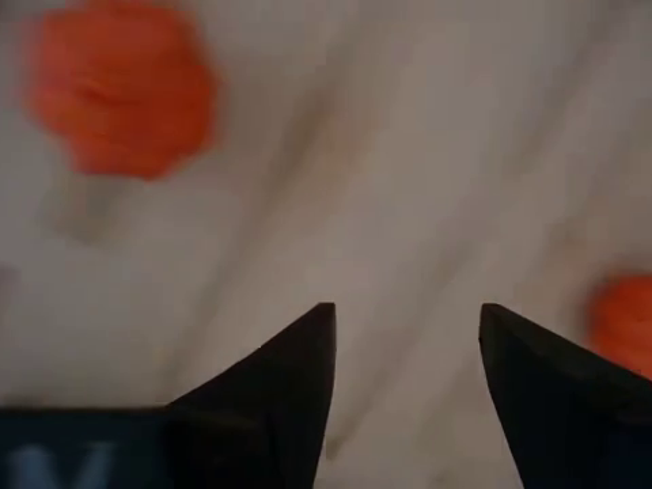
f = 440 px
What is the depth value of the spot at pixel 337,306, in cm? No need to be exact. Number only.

29

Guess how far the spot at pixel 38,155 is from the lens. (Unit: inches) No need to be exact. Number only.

9

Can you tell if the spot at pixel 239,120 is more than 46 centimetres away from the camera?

No.

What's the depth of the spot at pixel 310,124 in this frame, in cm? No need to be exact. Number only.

25

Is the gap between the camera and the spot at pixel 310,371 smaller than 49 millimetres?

No.

